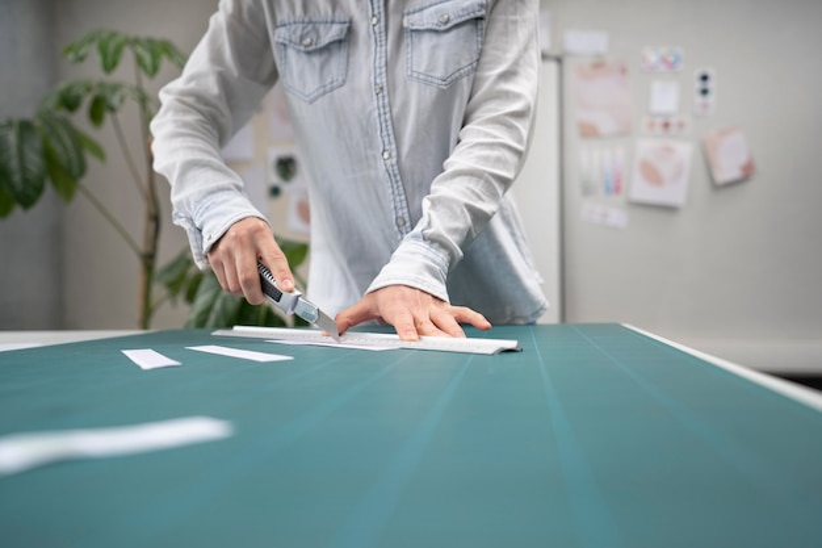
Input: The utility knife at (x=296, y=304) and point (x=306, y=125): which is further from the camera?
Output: Point (x=306, y=125).
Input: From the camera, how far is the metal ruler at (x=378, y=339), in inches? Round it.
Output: 48 inches.
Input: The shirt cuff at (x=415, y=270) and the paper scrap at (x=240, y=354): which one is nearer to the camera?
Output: The paper scrap.
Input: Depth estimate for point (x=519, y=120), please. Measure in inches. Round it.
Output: 58 inches.
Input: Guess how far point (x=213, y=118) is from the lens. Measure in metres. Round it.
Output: 1.59 metres.
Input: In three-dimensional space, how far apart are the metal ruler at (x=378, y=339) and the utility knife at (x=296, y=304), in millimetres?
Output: 118 millimetres.
